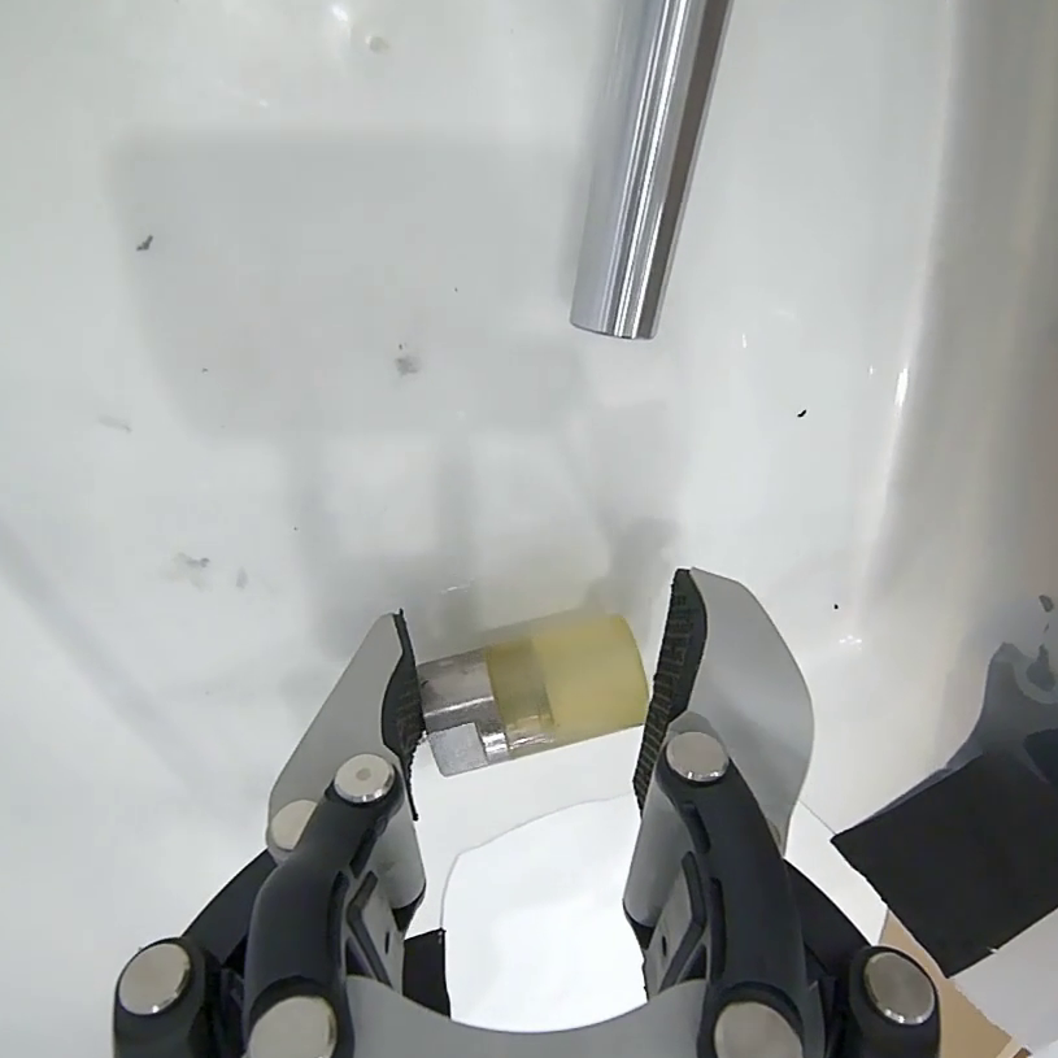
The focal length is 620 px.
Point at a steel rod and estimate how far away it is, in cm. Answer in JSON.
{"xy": [657, 122], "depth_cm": 8.2}
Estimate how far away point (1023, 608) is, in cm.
11.3
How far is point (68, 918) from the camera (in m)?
0.18
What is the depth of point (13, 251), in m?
0.08
